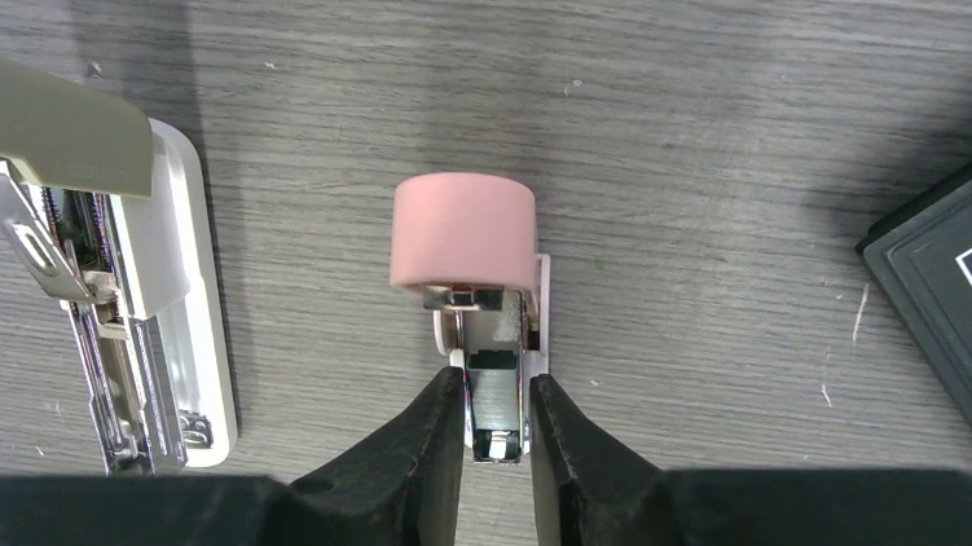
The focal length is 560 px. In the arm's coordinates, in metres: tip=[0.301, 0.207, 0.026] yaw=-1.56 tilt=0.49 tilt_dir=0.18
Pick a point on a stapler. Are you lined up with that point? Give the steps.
Stapler: at (159, 312)
Where the gripper would land: (494, 385)
Gap right in the picture ≈ -0.086 m
Gap up in the picture ≈ 0.020 m
Picture right, in the arm's axes = (cos(yaw), sin(yaw)) = (cos(-1.56), sin(-1.56)) = (0.011, -1.000)
Picture up, in the arm's axes = (-sin(yaw), cos(yaw)) = (1.000, 0.011)
Move = gap right · picture right + gap up · picture up = -0.086 · (0.011, -1.000) + 0.020 · (1.000, 0.011) = (0.019, 0.086) m
Target = tip + move = (0.301, 0.207) + (0.019, 0.086) = (0.320, 0.293) m
Distance to move = √(0.019² + 0.086²) = 0.088 m
Lined up (within 0.02 m)? 0.088 ≥ 0.02, so no
